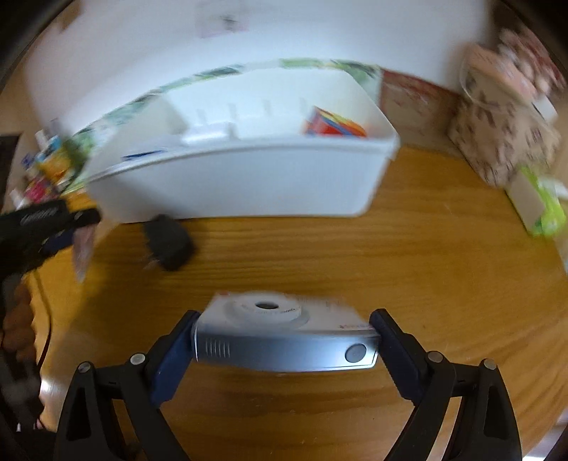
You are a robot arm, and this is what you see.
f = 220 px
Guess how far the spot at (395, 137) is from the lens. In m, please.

0.127 m

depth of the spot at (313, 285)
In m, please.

0.168 m

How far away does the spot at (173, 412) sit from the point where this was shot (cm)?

11.5 cm

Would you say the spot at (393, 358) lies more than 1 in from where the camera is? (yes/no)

yes

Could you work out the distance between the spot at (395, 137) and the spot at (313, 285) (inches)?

5.0 in

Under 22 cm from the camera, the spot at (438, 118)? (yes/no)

no

